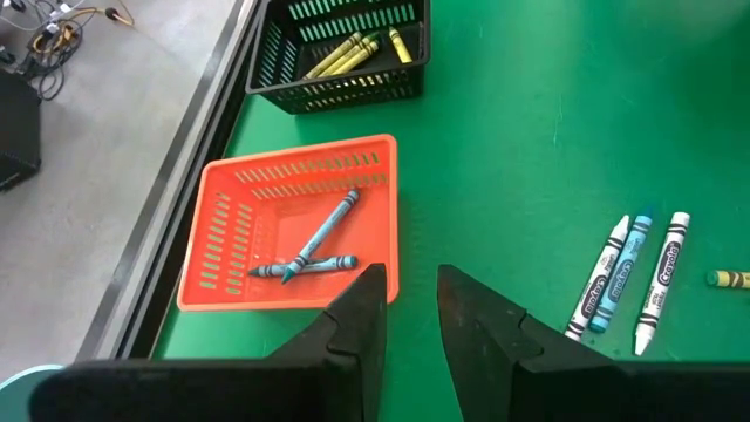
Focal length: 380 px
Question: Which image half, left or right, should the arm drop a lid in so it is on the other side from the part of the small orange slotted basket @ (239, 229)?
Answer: Right

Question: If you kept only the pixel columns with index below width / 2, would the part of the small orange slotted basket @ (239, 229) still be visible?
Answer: Yes

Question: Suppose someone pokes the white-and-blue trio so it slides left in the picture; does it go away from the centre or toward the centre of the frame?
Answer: Toward the centre

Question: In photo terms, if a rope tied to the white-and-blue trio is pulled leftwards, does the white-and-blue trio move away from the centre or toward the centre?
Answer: Toward the centre

